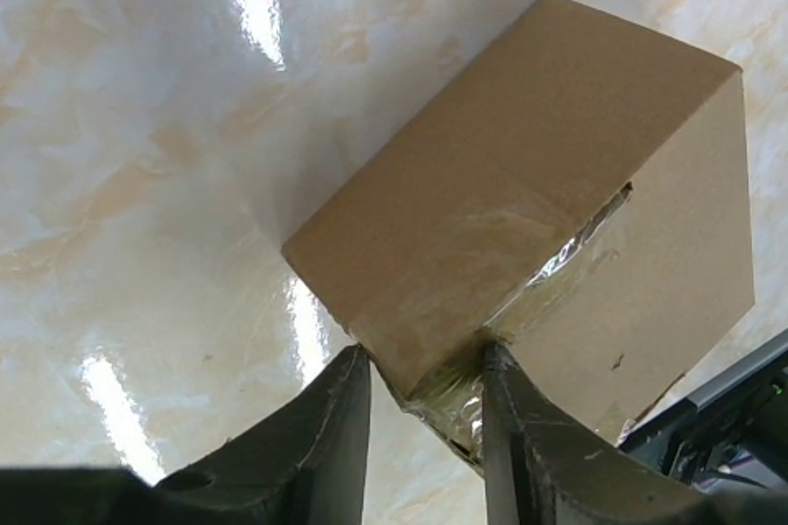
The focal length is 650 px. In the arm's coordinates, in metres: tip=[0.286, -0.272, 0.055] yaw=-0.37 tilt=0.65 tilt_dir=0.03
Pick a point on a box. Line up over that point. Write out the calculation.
Box: at (586, 142)
Spot straight below the gripper: (422, 361)
Gap right in the picture ≈ 0.043 m
Gap up in the picture ≈ 0.044 m
Picture right, in the arm's axes = (cos(yaw), sin(yaw)) = (cos(-0.37), sin(-0.37)) = (0.932, -0.362)
Picture up, in the arm's axes = (-sin(yaw), cos(yaw)) = (0.362, 0.932)
Move = gap right · picture right + gap up · picture up = 0.043 · (0.932, -0.362) + 0.044 · (0.362, 0.932) = (0.056, 0.025) m
Target = tip + move = (0.286, -0.272) + (0.056, 0.025) = (0.342, -0.247) m
Distance to move = √(0.056² + 0.025²) = 0.061 m
Lined up before moving (within 0.02 m)? 0.061 ≥ 0.02, so no
